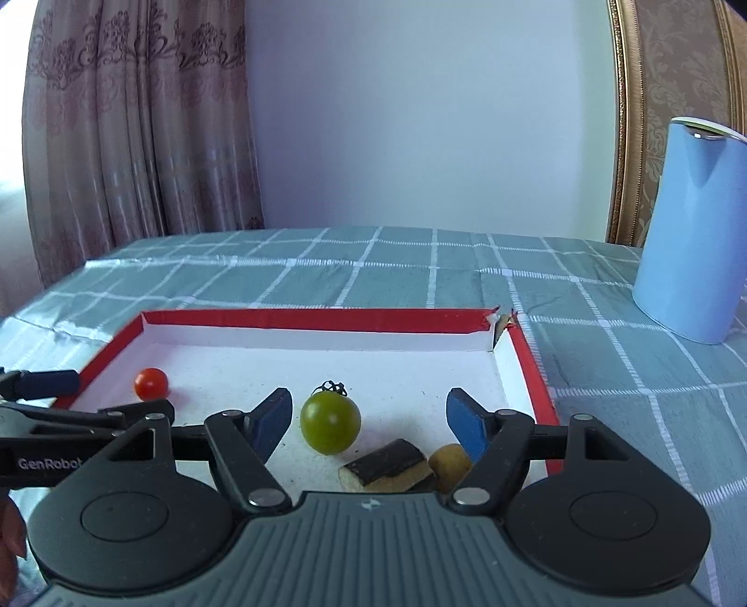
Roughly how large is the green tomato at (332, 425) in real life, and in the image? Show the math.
True size ≈ 3.5 cm
Endpoints: (311, 393), (347, 448)
Size in pixels = √((347 − 311)² + (448 − 393)²) = 66 px
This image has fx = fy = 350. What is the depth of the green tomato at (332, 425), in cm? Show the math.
Depth = focal length × true size / size in pixels = 350 × 3.5 / 66 = 18.6 cm
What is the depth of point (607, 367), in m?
0.233
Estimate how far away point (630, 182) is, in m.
0.627
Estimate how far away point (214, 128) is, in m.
1.039
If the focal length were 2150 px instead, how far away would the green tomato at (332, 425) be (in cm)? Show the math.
Depth = focal length × true size / size in pixels = 2150 × 3.5 / 66 = 114.0 cm
